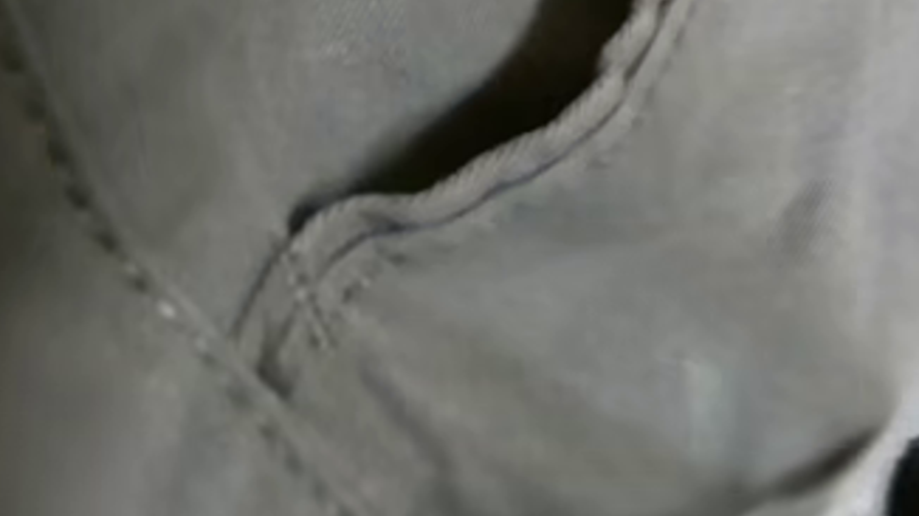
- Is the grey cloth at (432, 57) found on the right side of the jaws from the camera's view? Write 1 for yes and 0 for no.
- 0
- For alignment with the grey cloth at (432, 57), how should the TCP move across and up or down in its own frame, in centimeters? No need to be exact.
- 2 cm left; 3 cm up
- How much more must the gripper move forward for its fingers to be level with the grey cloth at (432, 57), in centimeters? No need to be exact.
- approximately 3 cm
